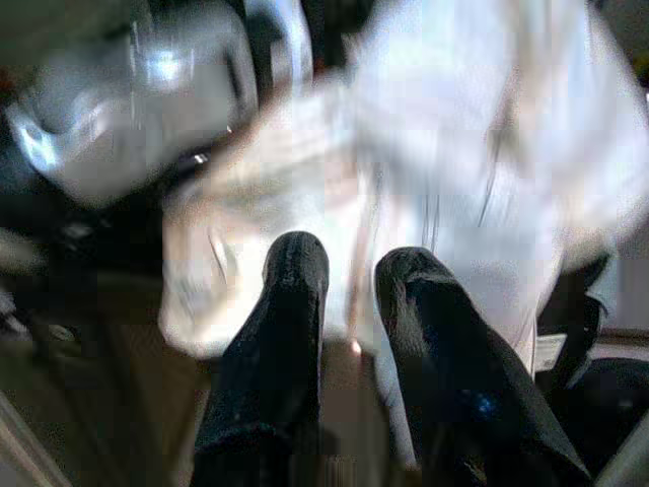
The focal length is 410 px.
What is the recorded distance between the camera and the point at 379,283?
3.75 inches

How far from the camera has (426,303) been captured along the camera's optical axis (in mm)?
74

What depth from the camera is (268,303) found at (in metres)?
0.073

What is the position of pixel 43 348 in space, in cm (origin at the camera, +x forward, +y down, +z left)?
(40.1, 10.8, 27.7)

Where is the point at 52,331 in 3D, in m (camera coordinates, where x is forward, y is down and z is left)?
(0.389, 0.088, 0.259)

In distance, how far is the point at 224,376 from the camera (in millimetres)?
62

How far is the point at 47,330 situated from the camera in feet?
1.271

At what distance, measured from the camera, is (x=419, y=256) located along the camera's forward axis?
0.295 feet

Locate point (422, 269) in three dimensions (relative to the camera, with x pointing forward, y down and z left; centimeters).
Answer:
(8.4, 0.6, -2.0)

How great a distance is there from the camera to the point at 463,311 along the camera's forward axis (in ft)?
0.239

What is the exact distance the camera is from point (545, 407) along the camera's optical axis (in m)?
0.062

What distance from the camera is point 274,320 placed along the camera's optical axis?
0.226 feet
